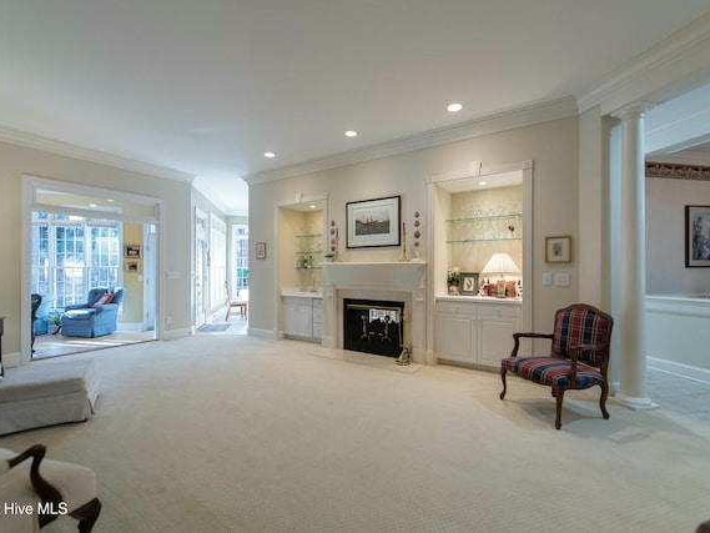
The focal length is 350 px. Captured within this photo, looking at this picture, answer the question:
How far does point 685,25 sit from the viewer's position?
265 cm

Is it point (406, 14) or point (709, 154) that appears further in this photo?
point (709, 154)

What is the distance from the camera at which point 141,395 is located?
3.59 m

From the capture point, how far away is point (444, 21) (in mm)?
2578

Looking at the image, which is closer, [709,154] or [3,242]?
[3,242]

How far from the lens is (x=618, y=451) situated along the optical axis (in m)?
2.49

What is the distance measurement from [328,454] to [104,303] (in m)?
6.68

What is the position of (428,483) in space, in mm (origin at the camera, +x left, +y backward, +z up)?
(-438, -2102, -1296)

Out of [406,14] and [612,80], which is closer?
[406,14]

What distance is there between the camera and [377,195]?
17.2ft

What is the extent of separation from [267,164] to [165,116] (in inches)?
82.4

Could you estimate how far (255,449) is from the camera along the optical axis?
8.19ft

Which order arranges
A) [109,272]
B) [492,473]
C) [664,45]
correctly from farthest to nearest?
[109,272] → [664,45] → [492,473]

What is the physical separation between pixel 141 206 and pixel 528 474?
26.6ft

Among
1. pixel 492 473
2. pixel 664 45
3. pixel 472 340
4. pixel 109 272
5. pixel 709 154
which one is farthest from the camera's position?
pixel 109 272

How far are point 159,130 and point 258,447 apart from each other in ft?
13.6

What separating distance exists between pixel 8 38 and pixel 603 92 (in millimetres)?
5188

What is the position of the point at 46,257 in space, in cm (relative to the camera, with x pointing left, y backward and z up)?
(662, -752, 19)

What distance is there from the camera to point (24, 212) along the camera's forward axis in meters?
4.79

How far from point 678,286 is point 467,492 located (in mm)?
5919

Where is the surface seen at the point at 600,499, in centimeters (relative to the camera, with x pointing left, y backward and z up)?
(-137, -197, -130)

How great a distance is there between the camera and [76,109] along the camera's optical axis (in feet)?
13.0

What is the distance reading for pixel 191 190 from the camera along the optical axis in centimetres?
694
